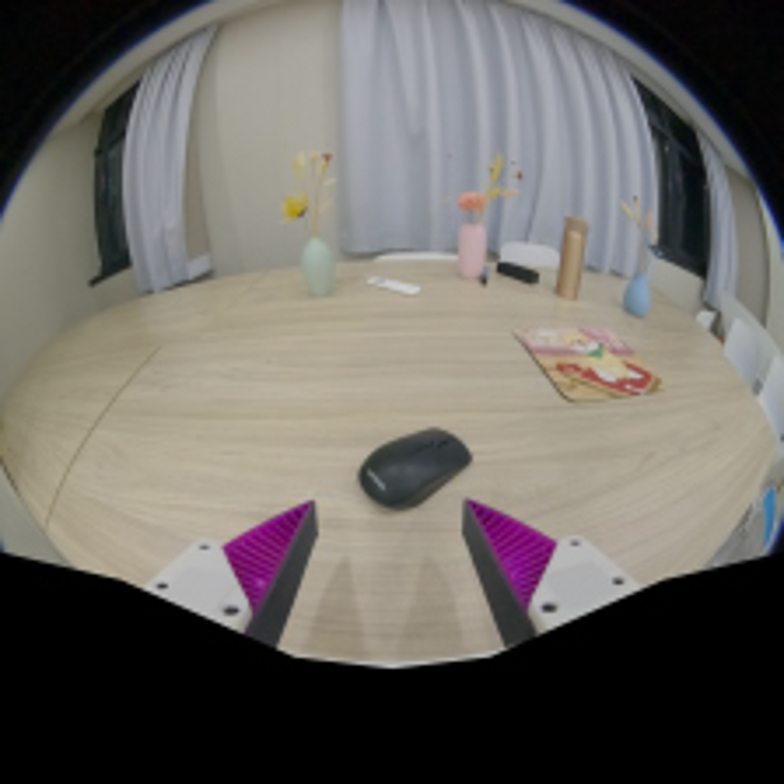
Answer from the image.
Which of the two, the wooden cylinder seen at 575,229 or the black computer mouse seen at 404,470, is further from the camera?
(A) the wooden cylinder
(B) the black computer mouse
A
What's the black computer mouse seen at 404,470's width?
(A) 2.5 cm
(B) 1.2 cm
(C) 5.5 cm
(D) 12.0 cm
C
